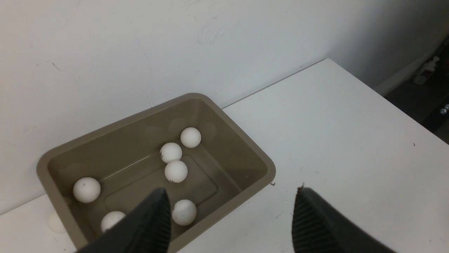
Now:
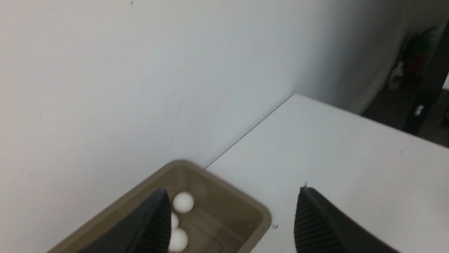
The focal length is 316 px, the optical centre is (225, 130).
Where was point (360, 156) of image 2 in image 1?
[374, 140]
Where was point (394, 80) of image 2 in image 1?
[423, 74]
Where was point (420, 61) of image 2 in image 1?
out of view
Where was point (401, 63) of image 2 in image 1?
[436, 58]
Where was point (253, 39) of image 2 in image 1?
out of view
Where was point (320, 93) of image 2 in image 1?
[350, 66]
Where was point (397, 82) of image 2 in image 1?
[426, 76]
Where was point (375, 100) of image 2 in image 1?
[397, 89]
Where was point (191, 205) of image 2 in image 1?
[198, 142]
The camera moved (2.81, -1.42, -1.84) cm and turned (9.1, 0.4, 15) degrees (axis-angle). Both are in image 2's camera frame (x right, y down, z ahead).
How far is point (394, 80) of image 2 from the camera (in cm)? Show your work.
Match in image 1: (423, 74)
Lens distortion: small
Without the rotation = (423, 74) rotated by (-9.1, -0.4, -15) degrees = (400, 77)
Shift in x = 400 - 394 = 6 px, too small to triangulate
Depth ≈ 198.2 cm
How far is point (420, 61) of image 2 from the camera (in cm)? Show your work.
Match in image 1: out of view, so can't triangulate
Depth ≈ 191.5 cm
